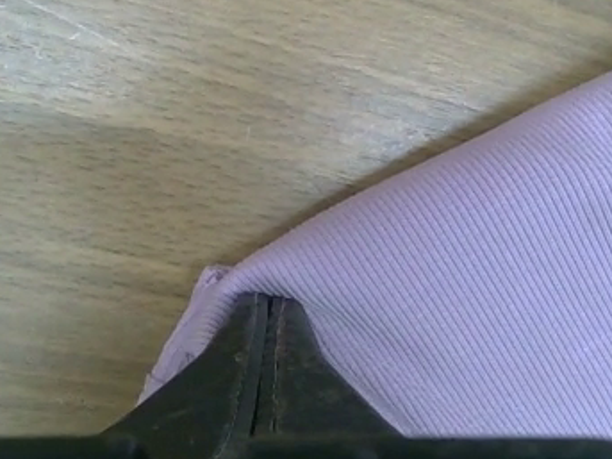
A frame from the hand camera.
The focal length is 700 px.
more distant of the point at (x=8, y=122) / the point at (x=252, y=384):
The point at (x=8, y=122)
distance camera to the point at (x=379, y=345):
5.9 inches
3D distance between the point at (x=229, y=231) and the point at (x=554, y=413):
3.4 inches
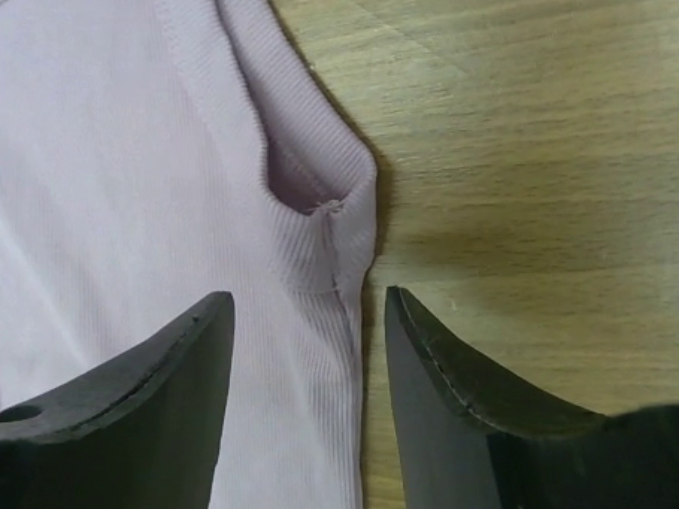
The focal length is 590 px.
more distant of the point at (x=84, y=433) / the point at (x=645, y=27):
The point at (x=645, y=27)
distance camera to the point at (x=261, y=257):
7.8 inches
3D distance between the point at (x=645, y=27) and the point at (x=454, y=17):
1.8 inches
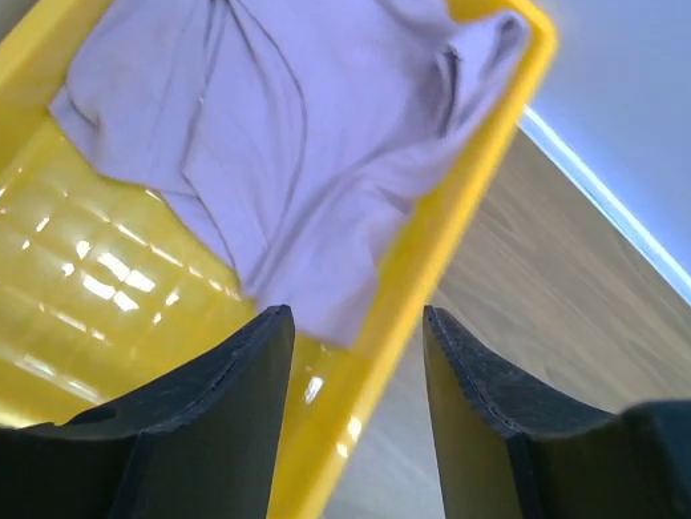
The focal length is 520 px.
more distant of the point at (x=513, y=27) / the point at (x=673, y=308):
The point at (x=673, y=308)
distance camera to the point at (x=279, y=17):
13.0 inches
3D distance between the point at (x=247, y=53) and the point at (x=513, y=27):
6.5 inches
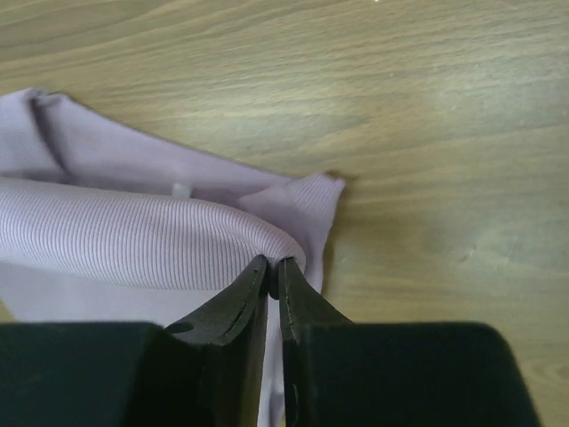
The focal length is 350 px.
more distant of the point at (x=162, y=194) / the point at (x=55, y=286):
The point at (x=55, y=286)
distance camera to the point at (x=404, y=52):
6.5 inches
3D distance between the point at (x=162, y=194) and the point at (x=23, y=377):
7.9 inches
